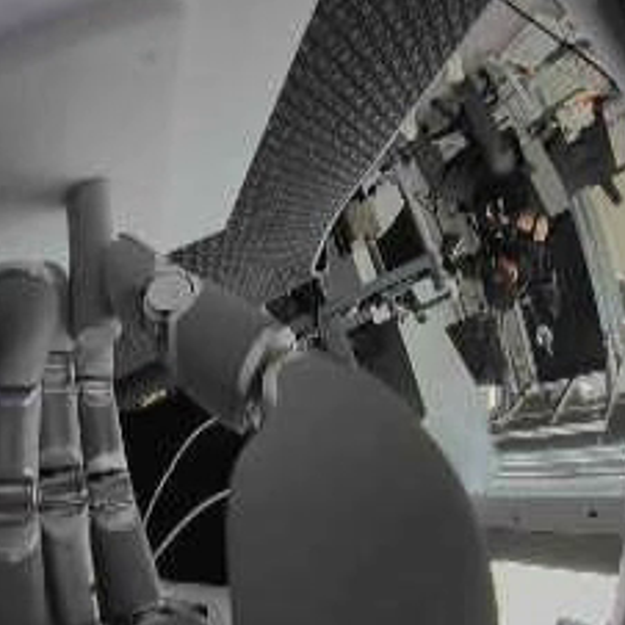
camera distance: pixel x=1, y=488 less than pixel x=89, y=145? True or false? true
Pixel x=73, y=48 is how far from pixel x=34, y=109 (cm)? Around 1.9 centimeters, point to point.
Okay, how far behind pixel x=341, y=31 does pixel x=247, y=244 sit (cm)? Pixel x=247, y=244 sits 19.1 centimeters further back.
